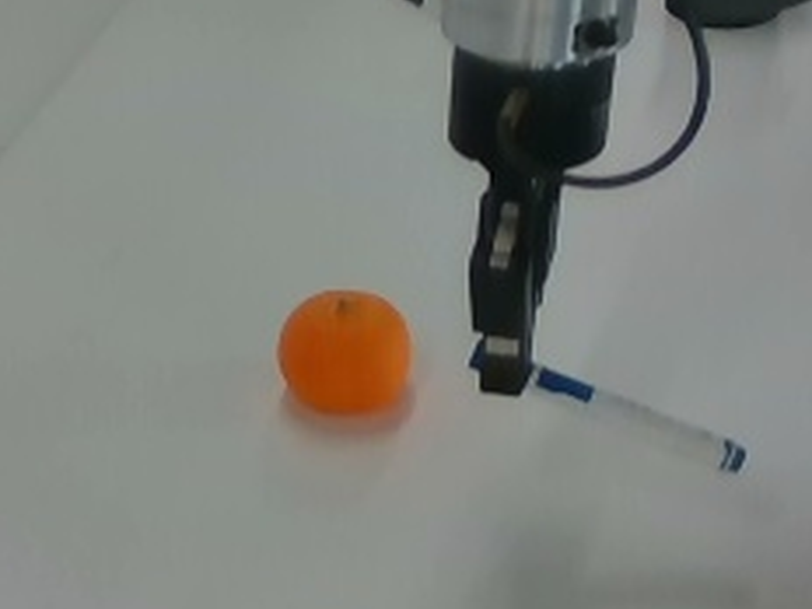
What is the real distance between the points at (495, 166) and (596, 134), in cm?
4.9
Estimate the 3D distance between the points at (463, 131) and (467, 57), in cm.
3.4
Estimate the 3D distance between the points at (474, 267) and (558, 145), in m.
0.067
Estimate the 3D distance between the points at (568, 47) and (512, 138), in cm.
5.1
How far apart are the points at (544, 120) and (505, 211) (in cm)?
4.7
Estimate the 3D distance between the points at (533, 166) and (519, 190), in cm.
1.3
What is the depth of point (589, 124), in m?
0.974
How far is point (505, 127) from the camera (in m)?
0.971
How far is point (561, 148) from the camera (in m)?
0.973
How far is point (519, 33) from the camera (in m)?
0.942
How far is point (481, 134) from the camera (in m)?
0.980
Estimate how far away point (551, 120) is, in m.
0.966
